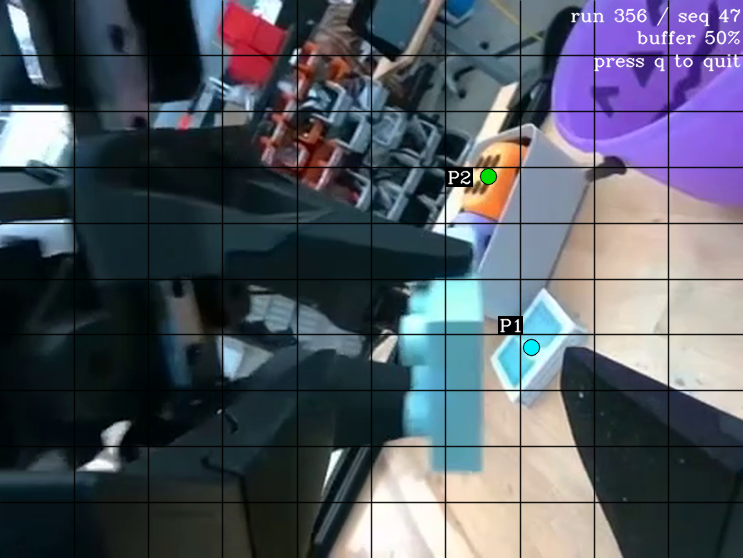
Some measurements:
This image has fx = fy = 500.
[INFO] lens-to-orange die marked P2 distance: 53 centimeters.
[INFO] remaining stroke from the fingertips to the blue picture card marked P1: 31 centimeters.
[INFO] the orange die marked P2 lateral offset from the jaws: Right: 8 centimeters.
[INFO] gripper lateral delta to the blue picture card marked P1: Right: 11 centimeters.
